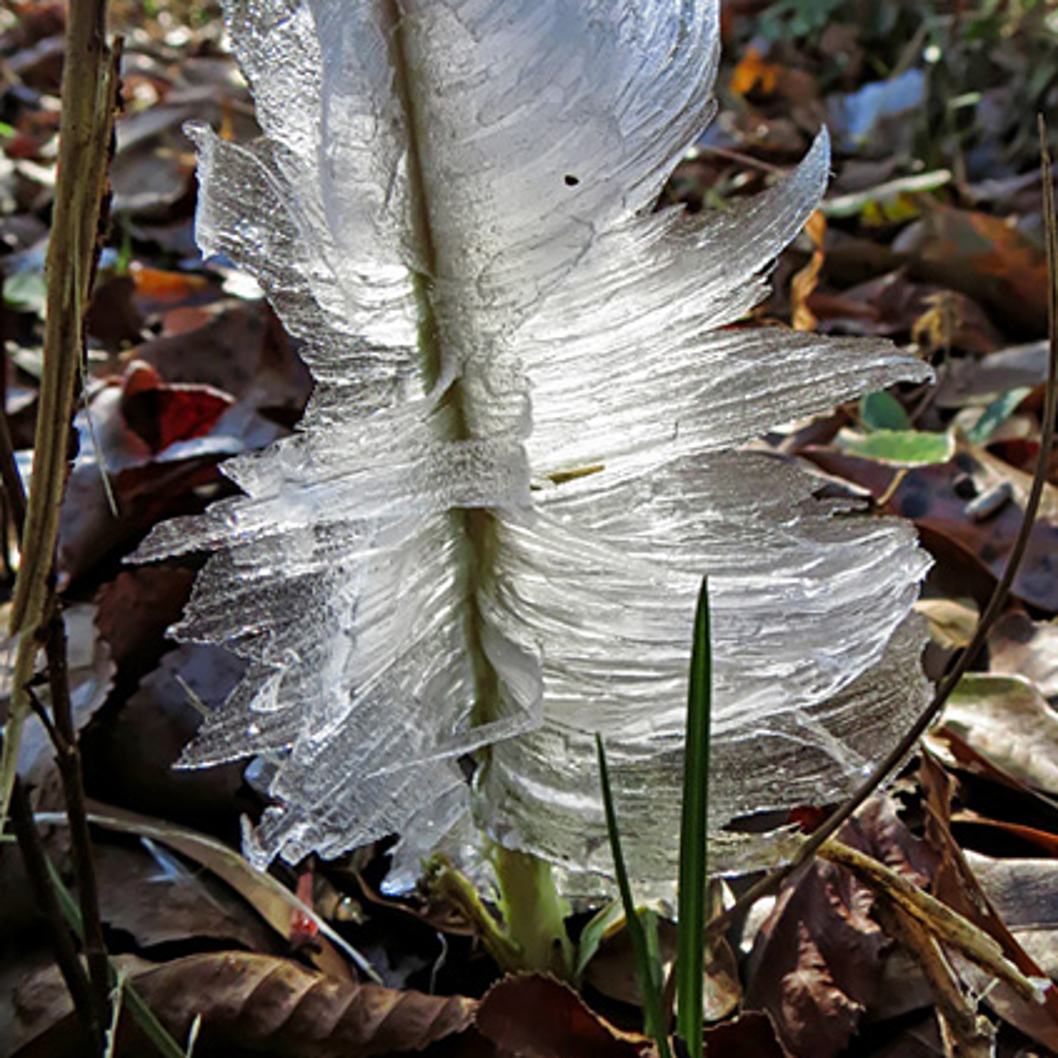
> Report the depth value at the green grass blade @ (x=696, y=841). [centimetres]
Looks like 25.1 cm.
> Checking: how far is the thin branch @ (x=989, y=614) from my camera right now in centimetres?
About 25.5 cm.
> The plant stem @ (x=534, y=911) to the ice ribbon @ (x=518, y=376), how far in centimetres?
8.9 cm
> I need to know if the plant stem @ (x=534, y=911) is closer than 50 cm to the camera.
Yes.
